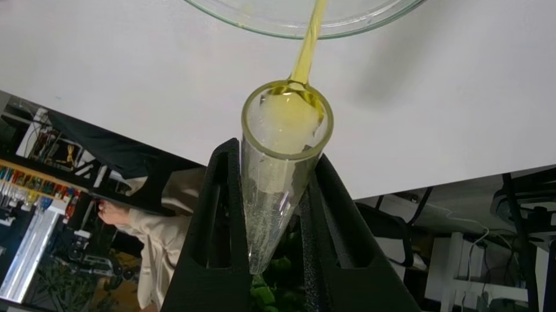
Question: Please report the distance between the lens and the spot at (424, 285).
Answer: Approx. 127.4 inches

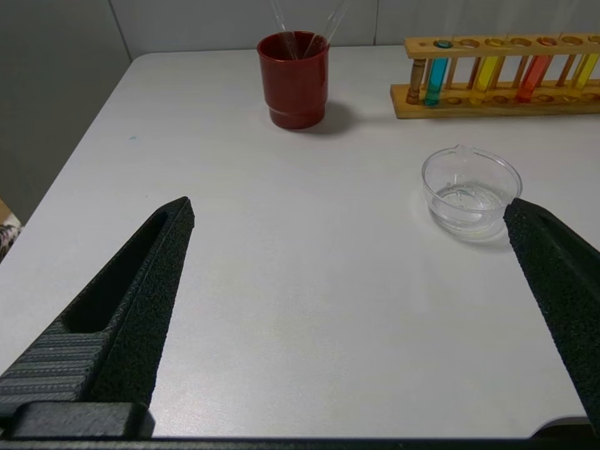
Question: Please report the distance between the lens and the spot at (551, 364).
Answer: Approx. 11.0 inches

